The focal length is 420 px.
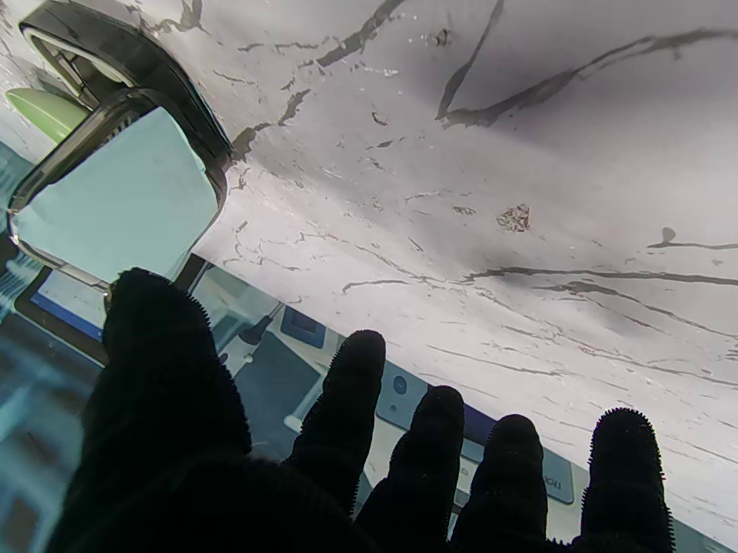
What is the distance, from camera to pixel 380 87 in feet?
0.363

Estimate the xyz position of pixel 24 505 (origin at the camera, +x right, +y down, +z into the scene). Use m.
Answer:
(-0.517, 0.346, 0.652)

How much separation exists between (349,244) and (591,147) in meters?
0.151

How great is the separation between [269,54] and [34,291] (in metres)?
0.985

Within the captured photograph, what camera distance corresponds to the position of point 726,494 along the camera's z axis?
0.228 metres

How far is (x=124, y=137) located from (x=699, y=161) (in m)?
0.162

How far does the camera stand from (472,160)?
0.113 m

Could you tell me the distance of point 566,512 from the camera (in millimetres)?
575

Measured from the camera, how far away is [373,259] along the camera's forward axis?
8.92 inches

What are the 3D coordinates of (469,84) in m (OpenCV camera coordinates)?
(0.023, -0.043, 0.093)

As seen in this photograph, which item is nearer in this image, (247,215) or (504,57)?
(504,57)

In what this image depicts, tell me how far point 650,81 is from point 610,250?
53 mm

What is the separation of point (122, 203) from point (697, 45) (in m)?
0.168

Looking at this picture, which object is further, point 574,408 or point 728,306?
point 574,408

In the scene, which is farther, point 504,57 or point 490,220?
point 490,220

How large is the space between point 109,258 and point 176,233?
0.029 meters

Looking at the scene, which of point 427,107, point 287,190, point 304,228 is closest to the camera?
point 427,107

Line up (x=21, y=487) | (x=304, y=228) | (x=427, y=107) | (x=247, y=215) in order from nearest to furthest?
(x=427, y=107), (x=304, y=228), (x=247, y=215), (x=21, y=487)

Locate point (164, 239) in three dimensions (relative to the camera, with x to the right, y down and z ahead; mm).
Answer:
(-84, -15, 181)

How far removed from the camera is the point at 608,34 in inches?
2.71

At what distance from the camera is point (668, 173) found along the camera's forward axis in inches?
3.22

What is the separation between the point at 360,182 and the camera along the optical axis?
0.526 ft

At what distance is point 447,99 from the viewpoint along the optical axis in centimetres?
10.1
